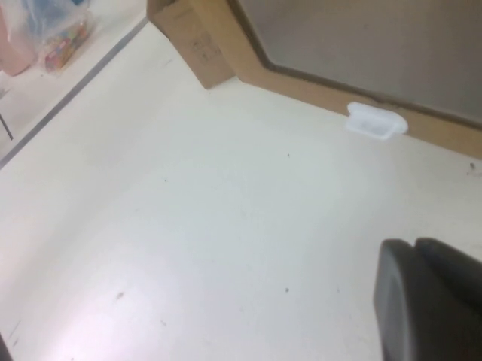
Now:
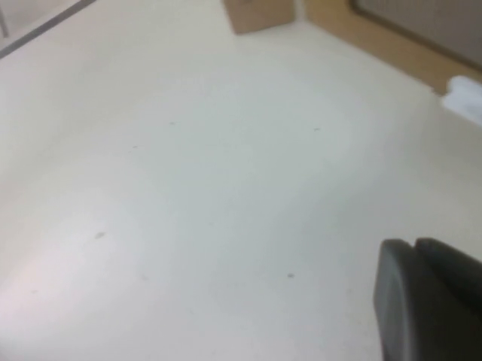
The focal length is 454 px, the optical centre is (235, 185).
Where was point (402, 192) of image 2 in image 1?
[370, 194]
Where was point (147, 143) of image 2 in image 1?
[147, 204]
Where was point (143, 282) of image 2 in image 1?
[165, 326]
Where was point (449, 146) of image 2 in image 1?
[402, 144]
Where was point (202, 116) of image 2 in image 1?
[189, 169]
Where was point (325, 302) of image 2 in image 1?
[322, 305]
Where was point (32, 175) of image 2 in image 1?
[54, 256]
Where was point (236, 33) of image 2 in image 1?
[204, 88]
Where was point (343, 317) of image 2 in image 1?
[339, 314]
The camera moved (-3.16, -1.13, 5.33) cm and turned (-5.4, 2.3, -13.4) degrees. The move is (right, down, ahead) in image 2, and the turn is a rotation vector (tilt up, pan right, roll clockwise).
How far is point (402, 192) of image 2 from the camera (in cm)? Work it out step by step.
Match in image 1: (370, 194)
Lens distortion: small
Without the rotation = (370, 194) rotated by (5.4, -2.3, 13.4) degrees = (350, 180)
Parallax in x = 350 - 402 = -52 px
Pixels from centre = 350 - 235 = 115 px
Depth = (focal length × move right - pixels from centre × move ahead) / parallax = (454 × (-3.16) - 115 × 5.33) / (-52) = (-1434.64 - 612.95) / (-52) = -2047.59 / (-52) = 39.4 cm
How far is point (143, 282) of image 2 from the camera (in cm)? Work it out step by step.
Match in image 1: (165, 326)
Lens distortion: small
Without the rotation = (165, 326) rotated by (5.4, -2.3, 13.4) degrees = (123, 260)
Parallax in y = 260 - 282 = -22 px
Pixels from centre = 260 - 185 = 75 px
Depth = (focal length × move down - pixels from centre × move ahead) / parallax = (454 × (-1.13) - 75 × 5.33) / (-22) = (-513.02 - 399.75) / (-22) = -912.77 / (-22) = 41.5 cm
